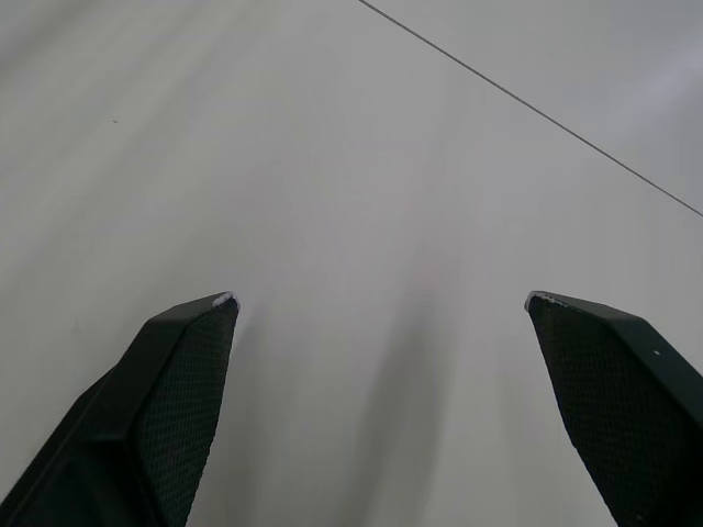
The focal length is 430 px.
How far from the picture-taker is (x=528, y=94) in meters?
0.23

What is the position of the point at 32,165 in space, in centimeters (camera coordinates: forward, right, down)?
(12.3, -9.3, -3.0)

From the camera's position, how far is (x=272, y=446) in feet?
0.36

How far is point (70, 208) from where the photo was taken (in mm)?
122

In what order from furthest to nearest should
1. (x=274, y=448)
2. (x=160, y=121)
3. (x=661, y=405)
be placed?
(x=160, y=121) → (x=274, y=448) → (x=661, y=405)

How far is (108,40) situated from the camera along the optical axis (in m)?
0.15

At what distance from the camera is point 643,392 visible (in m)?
0.06

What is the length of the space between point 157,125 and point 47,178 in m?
0.04

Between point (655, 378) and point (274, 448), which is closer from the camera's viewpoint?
point (655, 378)

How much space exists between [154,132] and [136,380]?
106mm

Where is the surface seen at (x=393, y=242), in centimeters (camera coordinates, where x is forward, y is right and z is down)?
(15.5, 1.5, -0.9)

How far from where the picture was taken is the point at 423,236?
6.30 inches

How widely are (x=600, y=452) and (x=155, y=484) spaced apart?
0.07 metres

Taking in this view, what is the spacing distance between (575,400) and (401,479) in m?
0.06

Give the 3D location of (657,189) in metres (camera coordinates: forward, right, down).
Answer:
(0.230, 0.165, -0.042)

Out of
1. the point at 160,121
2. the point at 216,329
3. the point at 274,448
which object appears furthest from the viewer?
the point at 160,121

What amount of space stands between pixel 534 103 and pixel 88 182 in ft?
0.69

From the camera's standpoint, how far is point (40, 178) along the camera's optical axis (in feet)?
0.40

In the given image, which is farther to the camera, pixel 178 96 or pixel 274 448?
pixel 178 96

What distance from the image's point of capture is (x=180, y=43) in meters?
0.16

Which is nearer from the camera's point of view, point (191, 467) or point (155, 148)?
point (191, 467)

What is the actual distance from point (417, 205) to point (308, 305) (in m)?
0.06

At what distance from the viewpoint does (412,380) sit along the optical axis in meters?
0.14
